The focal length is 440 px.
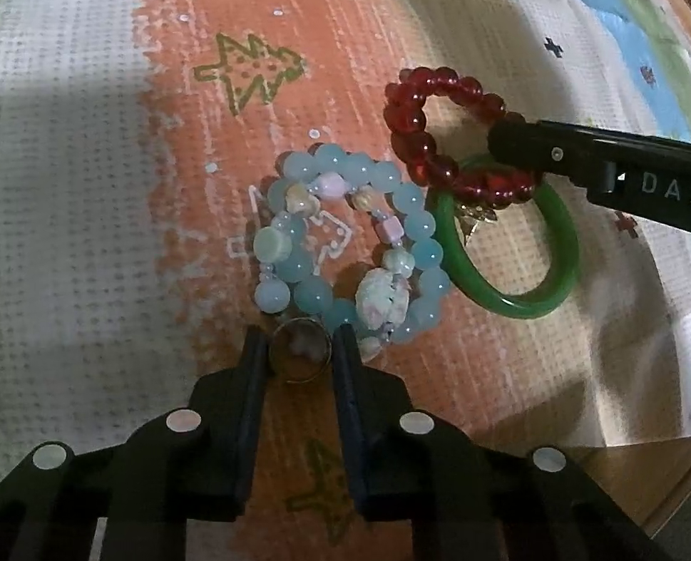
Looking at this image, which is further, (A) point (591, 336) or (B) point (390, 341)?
(A) point (591, 336)

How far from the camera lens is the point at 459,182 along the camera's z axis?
0.163 m

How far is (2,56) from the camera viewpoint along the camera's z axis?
11.4 cm

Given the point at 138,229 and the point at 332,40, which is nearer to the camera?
the point at 138,229

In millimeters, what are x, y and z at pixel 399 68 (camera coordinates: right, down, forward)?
(26, -92, 176)

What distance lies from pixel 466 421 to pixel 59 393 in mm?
133

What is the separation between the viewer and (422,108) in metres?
0.174

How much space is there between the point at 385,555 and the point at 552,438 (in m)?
0.084

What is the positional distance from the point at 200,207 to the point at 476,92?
133 millimetres

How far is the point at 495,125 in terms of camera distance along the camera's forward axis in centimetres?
16.7

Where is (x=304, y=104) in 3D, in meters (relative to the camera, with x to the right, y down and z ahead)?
(-0.015, -0.066, 0.154)

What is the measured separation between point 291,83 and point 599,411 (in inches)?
7.77

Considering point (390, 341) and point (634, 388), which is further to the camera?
point (634, 388)

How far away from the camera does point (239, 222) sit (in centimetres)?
13.6

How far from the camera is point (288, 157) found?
0.145 meters

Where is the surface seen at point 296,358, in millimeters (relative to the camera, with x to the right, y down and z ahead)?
(-15, 24, 131)

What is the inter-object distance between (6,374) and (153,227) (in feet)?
0.218

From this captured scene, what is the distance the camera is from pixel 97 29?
0.131m

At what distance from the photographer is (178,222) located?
129 mm

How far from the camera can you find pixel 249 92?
0.148 meters

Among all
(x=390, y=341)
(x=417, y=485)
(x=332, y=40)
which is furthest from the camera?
(x=332, y=40)

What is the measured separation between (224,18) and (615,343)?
0.231 metres

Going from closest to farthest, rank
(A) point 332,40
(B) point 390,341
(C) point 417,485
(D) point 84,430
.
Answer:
(C) point 417,485 < (D) point 84,430 < (B) point 390,341 < (A) point 332,40
